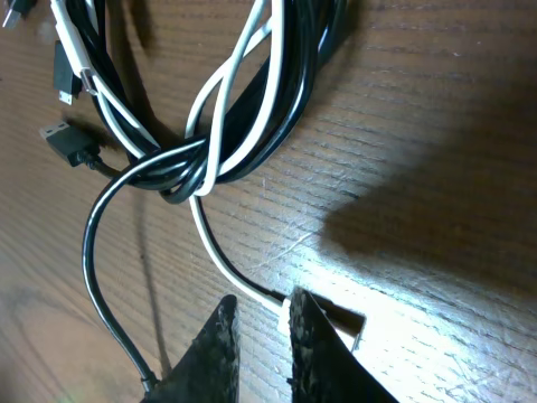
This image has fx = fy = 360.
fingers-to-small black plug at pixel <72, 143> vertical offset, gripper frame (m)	up by 0.028
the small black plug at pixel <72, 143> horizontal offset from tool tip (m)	left by 0.080
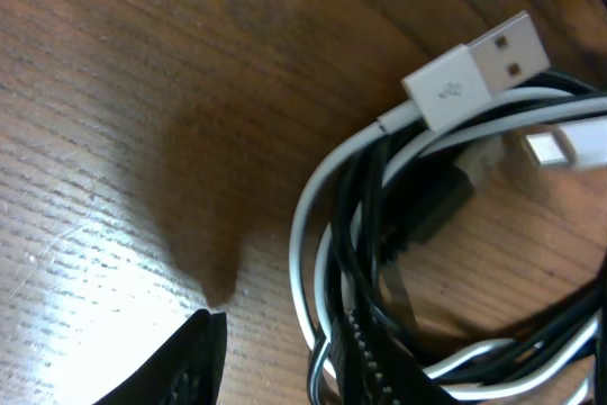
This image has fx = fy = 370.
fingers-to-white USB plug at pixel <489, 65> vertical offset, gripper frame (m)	up by 0.064
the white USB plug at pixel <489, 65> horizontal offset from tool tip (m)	right by 0.046
